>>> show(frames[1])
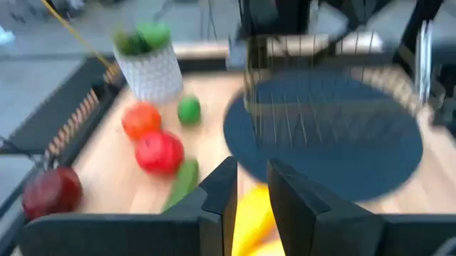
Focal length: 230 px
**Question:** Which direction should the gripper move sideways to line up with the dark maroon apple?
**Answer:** Left

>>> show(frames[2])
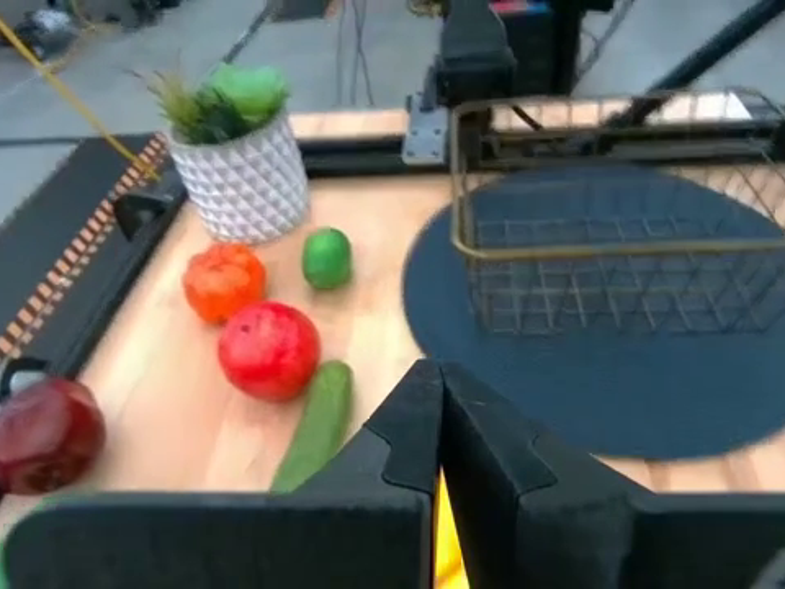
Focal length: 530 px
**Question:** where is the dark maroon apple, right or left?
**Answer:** Left

